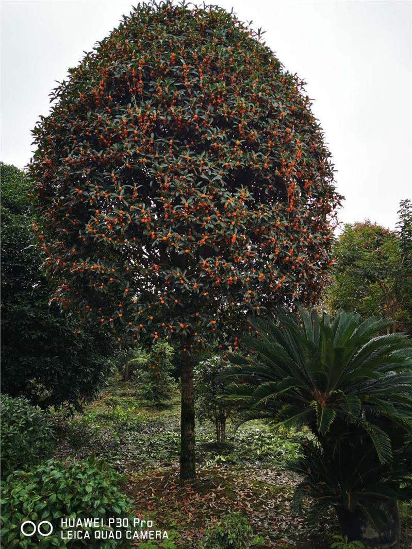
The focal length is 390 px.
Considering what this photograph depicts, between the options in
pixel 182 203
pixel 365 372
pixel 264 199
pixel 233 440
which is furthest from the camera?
pixel 233 440

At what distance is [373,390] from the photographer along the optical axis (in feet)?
11.1

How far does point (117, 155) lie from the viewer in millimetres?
4105

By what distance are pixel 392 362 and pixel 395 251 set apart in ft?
30.7

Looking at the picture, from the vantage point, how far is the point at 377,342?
3.44m

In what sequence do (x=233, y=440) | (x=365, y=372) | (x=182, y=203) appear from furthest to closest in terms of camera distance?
(x=233, y=440) → (x=182, y=203) → (x=365, y=372)

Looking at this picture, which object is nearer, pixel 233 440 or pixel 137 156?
pixel 137 156

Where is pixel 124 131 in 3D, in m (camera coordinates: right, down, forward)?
(-0.85, -1.50, 4.11)

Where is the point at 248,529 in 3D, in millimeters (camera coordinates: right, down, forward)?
(342, 2039, 3137)

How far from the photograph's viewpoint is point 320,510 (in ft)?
10.8

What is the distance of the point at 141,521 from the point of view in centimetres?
296

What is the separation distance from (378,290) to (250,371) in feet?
32.3

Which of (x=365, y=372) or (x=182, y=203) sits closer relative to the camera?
(x=365, y=372)

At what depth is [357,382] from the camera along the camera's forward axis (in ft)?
11.4

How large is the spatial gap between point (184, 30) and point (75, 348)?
4.91 metres

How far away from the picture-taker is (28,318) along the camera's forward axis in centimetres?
604

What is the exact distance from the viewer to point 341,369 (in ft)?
10.7

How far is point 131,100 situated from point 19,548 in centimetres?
410

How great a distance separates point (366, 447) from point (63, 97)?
4.88 meters

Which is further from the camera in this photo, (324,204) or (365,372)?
(324,204)

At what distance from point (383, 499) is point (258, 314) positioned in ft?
6.33

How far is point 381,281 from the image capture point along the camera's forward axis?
475 inches

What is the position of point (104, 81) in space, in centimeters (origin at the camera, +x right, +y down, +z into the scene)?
(-112, -214, 433)
